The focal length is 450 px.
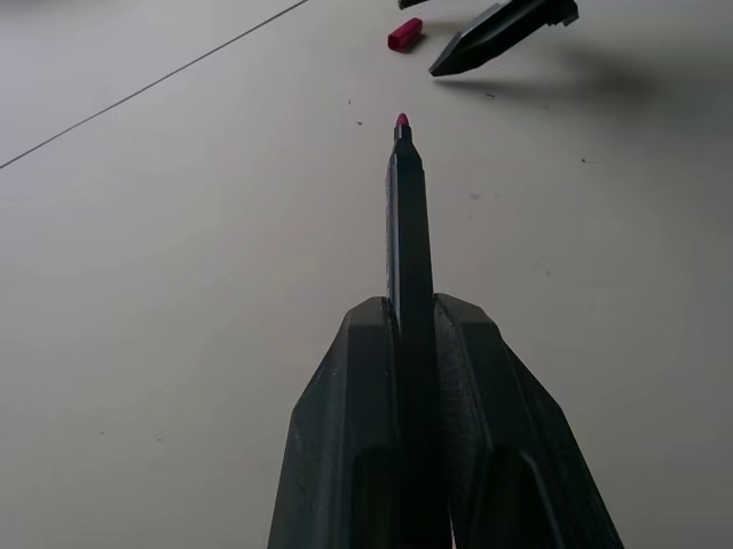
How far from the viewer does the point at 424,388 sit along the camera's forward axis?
0.078m

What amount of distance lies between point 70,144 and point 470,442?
24.7cm

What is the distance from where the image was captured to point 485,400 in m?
0.062

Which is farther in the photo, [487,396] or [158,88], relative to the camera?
[158,88]

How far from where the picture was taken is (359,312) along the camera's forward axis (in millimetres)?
85

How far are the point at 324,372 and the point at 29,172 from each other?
0.220 metres

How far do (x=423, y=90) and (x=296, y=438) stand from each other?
0.241m

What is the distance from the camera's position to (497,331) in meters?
0.074

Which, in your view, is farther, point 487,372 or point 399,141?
point 399,141

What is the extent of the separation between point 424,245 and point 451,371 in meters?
0.031

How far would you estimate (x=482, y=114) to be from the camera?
0.252 metres

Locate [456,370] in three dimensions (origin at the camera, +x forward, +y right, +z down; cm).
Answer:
(7.0, 1.4, 1.5)

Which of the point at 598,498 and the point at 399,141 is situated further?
the point at 399,141

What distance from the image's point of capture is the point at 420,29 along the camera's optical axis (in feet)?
0.966

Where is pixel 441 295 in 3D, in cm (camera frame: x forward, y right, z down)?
(9.0, 1.5, 0.4)

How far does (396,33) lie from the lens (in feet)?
0.924

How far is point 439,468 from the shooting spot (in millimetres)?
72
